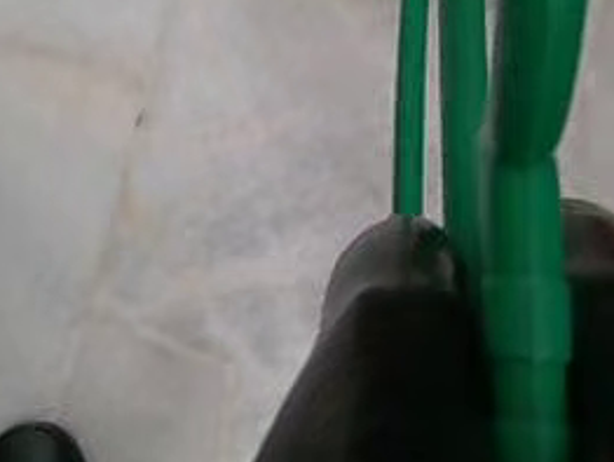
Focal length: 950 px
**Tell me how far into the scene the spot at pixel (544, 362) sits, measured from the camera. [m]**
In this image, the depth of the spot at pixel (544, 362) is roughly 0.06 m.

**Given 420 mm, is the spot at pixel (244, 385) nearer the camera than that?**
No.

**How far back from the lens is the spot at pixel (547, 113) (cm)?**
The distance from the camera to the spot at pixel (547, 113) is 6 cm.

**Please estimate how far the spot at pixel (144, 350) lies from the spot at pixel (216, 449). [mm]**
A string stretched from the spot at pixel (144, 350) to the spot at pixel (216, 449) would measure 82 mm.

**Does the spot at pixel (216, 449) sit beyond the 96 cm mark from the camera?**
No.

